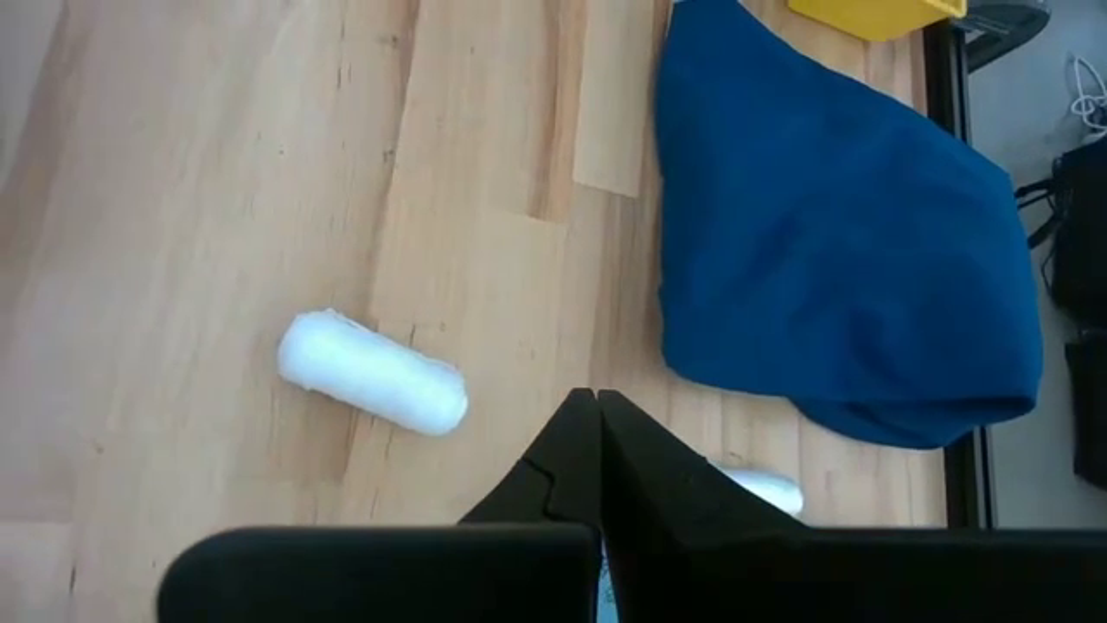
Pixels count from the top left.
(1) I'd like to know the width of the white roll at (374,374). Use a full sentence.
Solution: The white roll at (374,374) is approximately 30 millimeters in width.
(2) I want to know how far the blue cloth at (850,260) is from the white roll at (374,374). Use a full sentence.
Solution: The Euclidean distance from the blue cloth at (850,260) to the white roll at (374,374) measures 240 millimeters.
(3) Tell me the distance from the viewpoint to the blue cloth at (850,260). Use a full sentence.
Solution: The distance between the lens and the blue cloth at (850,260) is 288 millimeters.
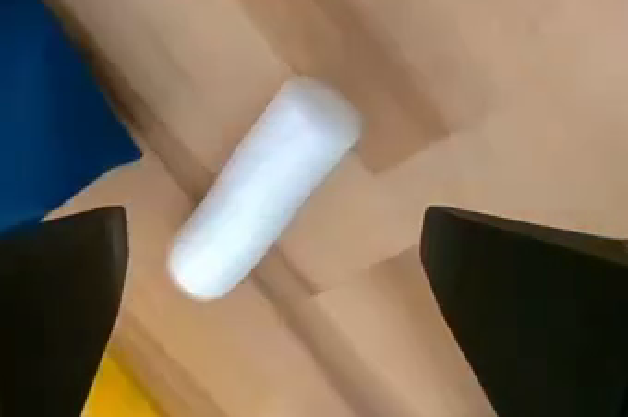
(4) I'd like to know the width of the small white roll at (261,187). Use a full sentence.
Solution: The small white roll at (261,187) is approximately 25 millimeters in width.
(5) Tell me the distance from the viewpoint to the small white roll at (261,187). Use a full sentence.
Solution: The distance between the lens and the small white roll at (261,187) is 171 millimeters.
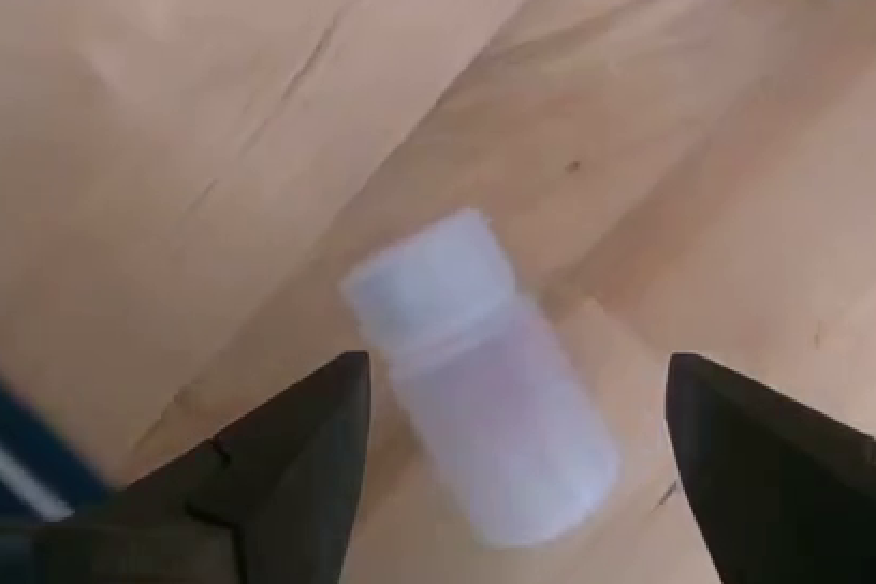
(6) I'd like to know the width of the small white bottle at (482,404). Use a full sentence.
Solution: The small white bottle at (482,404) is approximately 34 millimeters in width.
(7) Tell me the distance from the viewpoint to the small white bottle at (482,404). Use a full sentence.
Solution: The distance between the lens and the small white bottle at (482,404) is 137 millimeters.
